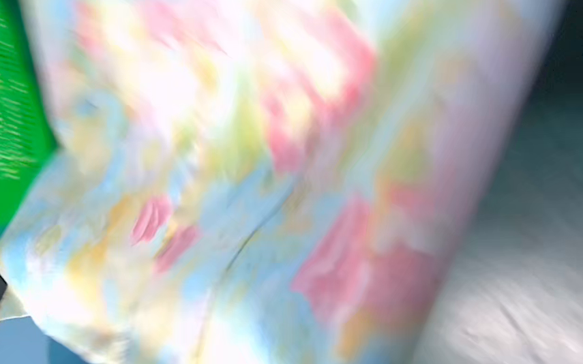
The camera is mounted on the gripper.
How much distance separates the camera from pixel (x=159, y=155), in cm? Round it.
28

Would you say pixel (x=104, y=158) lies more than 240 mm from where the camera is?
Yes.

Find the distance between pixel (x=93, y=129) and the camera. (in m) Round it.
0.35

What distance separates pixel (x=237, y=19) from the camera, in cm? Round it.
20

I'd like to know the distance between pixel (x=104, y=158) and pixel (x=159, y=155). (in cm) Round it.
8

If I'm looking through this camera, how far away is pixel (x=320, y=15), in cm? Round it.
17

